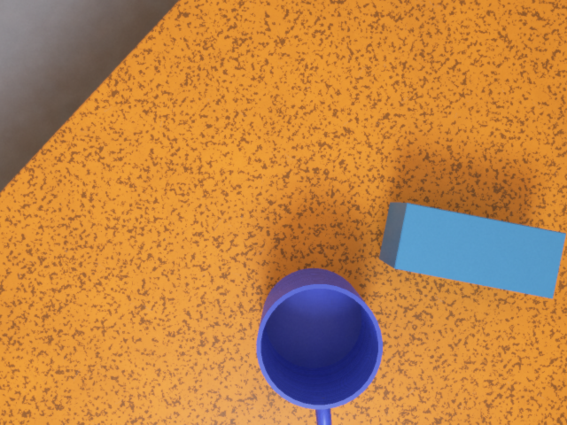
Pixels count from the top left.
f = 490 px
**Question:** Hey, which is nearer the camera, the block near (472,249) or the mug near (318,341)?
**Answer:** block

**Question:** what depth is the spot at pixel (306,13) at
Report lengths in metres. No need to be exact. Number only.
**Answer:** 0.41

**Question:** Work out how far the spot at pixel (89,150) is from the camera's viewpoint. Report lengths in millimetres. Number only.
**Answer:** 413

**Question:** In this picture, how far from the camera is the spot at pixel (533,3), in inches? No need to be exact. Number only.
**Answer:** 16

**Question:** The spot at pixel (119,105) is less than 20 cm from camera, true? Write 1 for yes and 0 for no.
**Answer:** 0

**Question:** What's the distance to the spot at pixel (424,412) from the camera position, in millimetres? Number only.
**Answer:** 417

